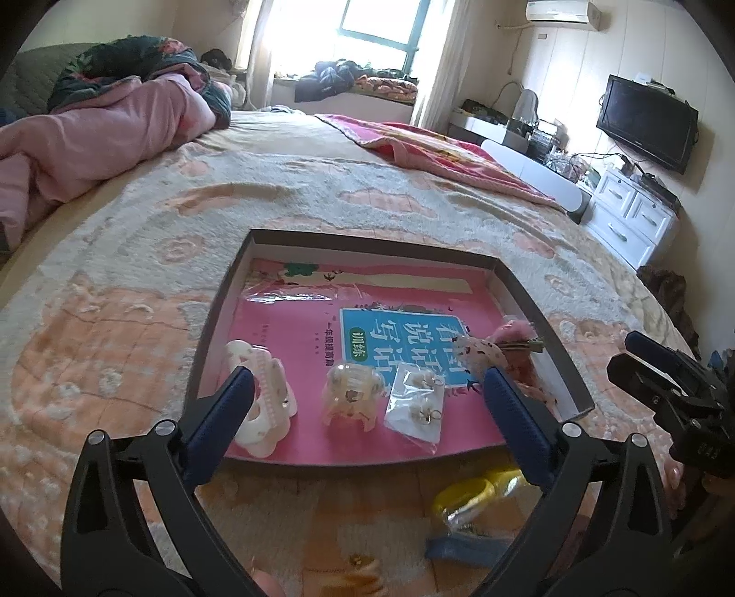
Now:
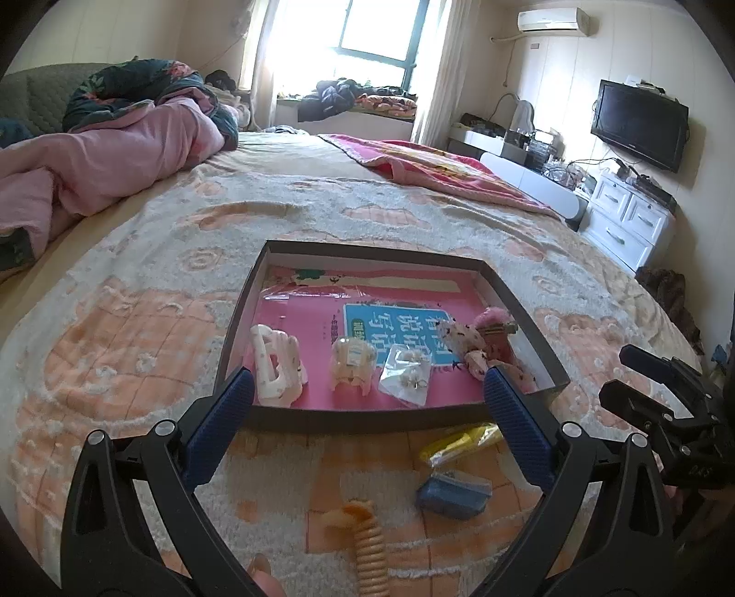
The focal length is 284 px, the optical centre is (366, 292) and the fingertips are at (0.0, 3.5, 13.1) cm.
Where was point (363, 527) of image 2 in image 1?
[366, 590]
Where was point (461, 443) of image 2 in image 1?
[484, 497]
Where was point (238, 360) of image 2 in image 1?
[212, 381]
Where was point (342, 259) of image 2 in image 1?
[338, 252]
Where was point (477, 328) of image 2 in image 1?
[497, 343]
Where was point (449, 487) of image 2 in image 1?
[466, 544]
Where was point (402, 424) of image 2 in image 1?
[411, 465]
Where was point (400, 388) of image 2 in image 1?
[410, 423]
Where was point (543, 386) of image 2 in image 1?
[564, 410]
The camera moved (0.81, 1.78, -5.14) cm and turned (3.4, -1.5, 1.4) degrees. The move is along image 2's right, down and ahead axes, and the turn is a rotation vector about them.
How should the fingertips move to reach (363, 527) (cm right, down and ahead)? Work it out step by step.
Same point in image 1: (366, 590)
Lens distortion: too large to triangulate
Depth ≈ 12.4 cm
Right of the camera ≈ -0.2 cm
Down from the camera ≈ 13.8 cm
Offset = (right, down, depth) - fingertips = (-0.2, 13.8, 12.4) - (0.0, 3.5, 13.1) = (-0.2, 10.3, -0.7) cm
Between the fingers? no
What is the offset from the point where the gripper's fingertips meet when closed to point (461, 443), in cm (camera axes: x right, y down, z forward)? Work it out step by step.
Same point in image 1: (484, 497)
Lens distortion: too large to triangulate
Depth ≈ 15.5 cm
Right of the camera ≈ 6.0 cm
Down from the camera ≈ 9.6 cm
Offset = (right, down, depth) - fingertips = (6.0, 9.6, 15.5) - (0.0, 3.5, 13.1) = (6.0, 6.1, 2.4) cm
Between the fingers? no
